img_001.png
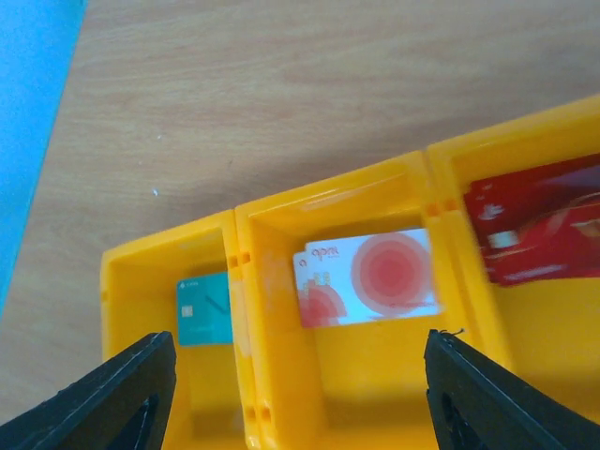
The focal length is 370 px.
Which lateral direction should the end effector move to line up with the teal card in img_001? Left.
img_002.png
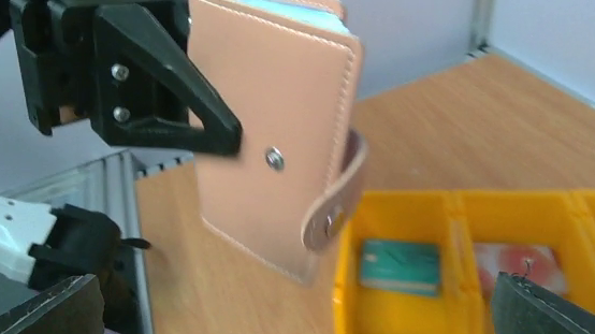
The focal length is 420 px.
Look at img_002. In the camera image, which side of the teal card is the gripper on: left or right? Left.
